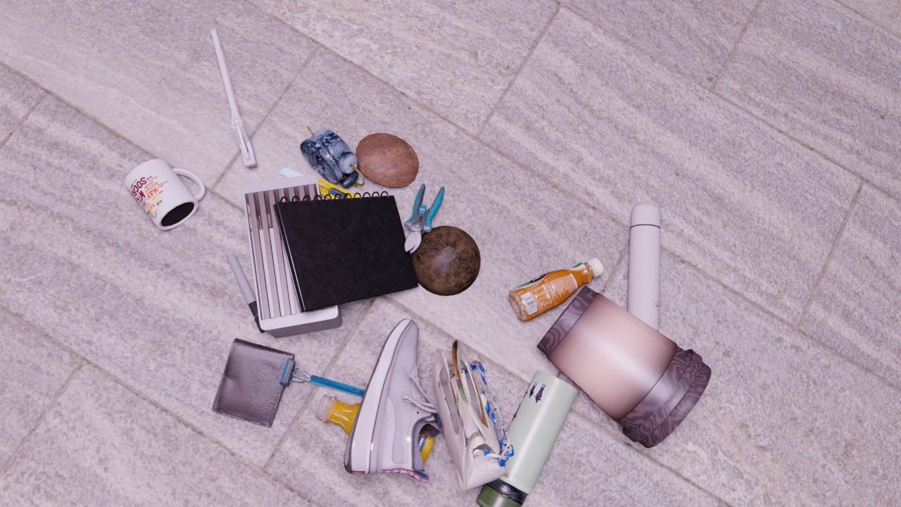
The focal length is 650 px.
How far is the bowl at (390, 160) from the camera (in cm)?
111.5
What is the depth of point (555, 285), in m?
1.060
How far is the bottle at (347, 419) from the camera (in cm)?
101.2
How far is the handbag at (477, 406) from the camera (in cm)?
95.0
